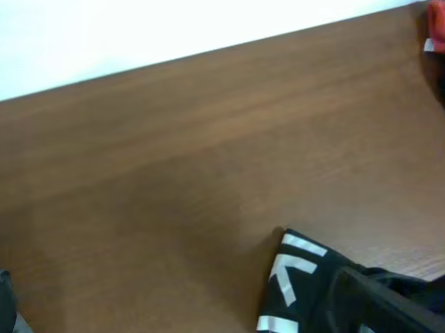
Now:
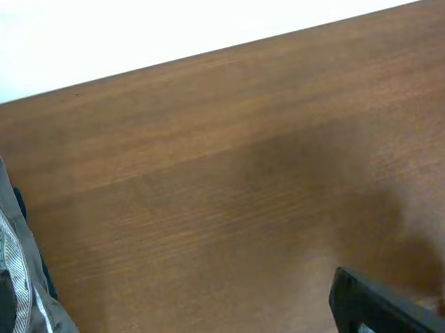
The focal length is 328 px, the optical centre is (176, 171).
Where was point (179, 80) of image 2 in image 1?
[134, 90]
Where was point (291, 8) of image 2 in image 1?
[238, 23]
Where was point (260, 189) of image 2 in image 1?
[212, 192]
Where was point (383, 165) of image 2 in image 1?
[322, 168]
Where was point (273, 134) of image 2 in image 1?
[224, 141]
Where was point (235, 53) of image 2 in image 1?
[188, 64]
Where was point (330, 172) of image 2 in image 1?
[276, 175]
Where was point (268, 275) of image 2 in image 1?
[220, 273]
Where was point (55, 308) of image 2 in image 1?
hidden
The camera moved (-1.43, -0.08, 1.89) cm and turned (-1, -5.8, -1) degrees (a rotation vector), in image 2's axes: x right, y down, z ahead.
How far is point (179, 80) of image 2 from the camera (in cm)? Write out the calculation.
Same point in image 1: (134, 90)
Lens distortion: small
Corrected for the turn = (134, 90) rotated by (1, 5.8, 1) degrees = (169, 84)
Shift in x = 169 - 179 = -10 px
Pixels from centre = 169 - 176 = -7 px
Depth = (focal length * move right - pixels from centre * move ahead) / shift = (328 * (-1.43) - (-7) * 1.89) / (-10) = (-469.04 - (-13.23)) / (-10) = -455.81 / (-10) = 45.6 cm
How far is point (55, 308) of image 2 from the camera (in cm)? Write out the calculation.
Same point in image 1: hidden, so can't triangulate
Depth by eye ~ 32.1 cm
